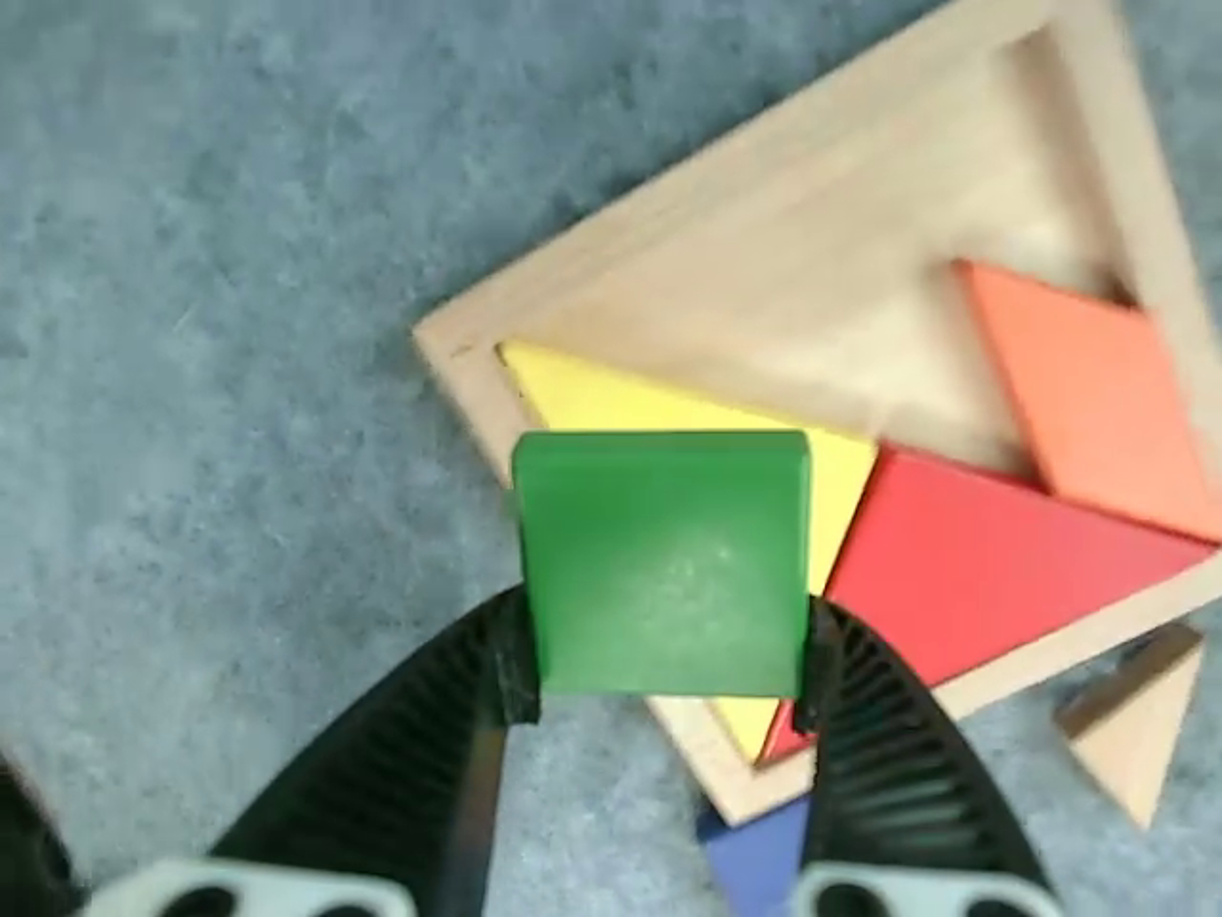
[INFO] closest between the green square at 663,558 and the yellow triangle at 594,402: the green square
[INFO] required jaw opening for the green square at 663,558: 1.4 in
